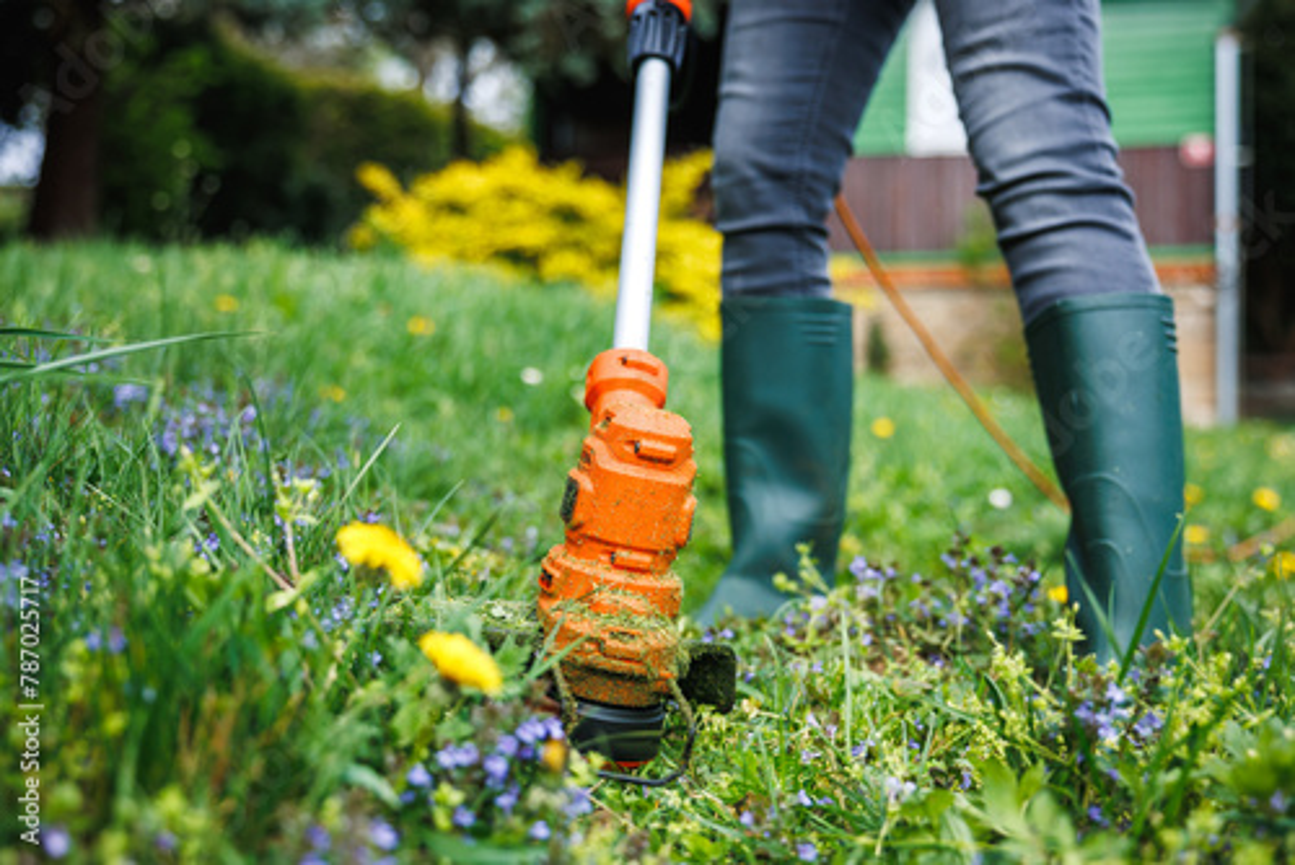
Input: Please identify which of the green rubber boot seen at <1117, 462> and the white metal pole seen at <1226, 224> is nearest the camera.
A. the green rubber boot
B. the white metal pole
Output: A
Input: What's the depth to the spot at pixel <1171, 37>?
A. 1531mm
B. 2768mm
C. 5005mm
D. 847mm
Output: C
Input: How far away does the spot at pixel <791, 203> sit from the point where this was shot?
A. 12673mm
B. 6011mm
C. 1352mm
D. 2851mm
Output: C
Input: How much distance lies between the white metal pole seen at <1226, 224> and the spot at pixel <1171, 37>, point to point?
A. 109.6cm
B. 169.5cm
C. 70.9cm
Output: C
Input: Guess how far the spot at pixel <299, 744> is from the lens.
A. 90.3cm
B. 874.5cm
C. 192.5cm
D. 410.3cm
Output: A
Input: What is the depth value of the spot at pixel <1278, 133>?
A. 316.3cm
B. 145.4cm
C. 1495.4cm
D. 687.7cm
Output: D
